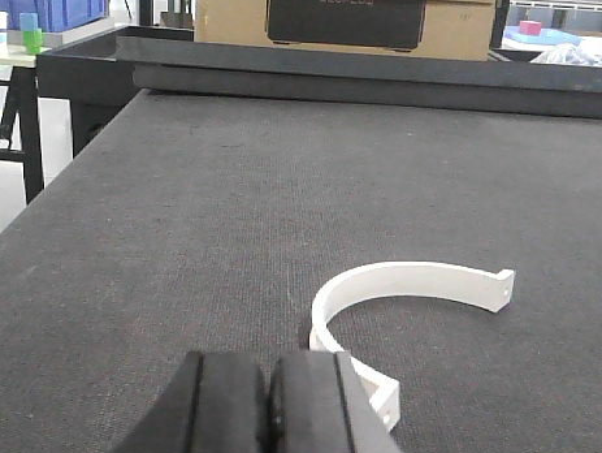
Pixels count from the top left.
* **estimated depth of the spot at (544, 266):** 521 millimetres
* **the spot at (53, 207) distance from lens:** 555 millimetres
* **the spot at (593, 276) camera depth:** 511 millimetres
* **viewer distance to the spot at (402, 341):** 402 millimetres
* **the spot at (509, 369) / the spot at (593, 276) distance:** 167 millimetres
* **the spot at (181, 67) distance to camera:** 965 millimetres
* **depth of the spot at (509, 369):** 387 millimetres
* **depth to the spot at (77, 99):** 1337 millimetres
